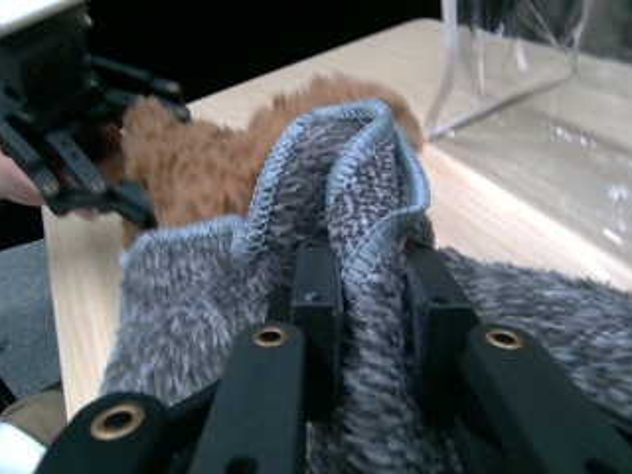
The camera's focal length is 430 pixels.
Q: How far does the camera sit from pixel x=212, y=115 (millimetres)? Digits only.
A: 532
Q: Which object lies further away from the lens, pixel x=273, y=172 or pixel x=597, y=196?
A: pixel x=597, y=196
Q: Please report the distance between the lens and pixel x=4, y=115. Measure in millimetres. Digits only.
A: 227
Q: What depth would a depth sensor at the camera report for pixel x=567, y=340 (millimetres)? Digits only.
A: 84
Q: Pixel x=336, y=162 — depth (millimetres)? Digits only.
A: 100
